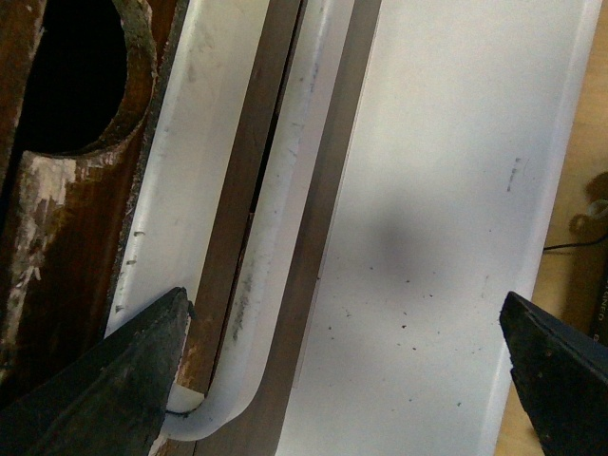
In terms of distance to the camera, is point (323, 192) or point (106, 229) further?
point (323, 192)

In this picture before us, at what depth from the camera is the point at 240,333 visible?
0.086 meters

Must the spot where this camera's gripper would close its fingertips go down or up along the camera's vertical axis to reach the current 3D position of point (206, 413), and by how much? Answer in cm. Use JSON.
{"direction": "down", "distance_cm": 2.3}

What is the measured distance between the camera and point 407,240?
0.239 meters

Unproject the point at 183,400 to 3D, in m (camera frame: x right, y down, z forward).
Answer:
(-0.029, 0.041, 0.092)

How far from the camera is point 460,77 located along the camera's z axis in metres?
0.235

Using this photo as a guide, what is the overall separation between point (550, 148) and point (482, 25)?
0.088m

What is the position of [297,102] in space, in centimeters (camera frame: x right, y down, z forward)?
(-0.1, -3.0, 8.7)

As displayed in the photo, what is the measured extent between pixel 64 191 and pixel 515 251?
0.221 metres

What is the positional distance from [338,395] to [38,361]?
0.202 m

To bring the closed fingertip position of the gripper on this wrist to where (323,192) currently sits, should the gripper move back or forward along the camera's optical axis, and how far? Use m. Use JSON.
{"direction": "forward", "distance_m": 0.126}

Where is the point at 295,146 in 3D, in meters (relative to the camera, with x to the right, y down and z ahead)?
(-0.002, -0.020, 0.087)

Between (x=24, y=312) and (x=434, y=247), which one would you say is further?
(x=434, y=247)

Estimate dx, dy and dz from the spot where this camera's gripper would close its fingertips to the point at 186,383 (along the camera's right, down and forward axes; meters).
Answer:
(-0.049, 0.032, 0.024)

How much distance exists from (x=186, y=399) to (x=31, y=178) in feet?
0.196

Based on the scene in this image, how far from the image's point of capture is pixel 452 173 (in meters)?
0.232

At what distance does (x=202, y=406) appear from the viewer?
0.087m

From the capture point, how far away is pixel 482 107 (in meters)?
0.229

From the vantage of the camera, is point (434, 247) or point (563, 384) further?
point (434, 247)

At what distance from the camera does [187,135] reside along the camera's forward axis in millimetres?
94

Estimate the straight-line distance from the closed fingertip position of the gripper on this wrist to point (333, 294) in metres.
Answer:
0.153

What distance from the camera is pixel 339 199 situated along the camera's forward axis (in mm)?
259

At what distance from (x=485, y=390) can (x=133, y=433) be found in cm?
20.3

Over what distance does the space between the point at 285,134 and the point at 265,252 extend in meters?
0.028

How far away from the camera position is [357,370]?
0.243m
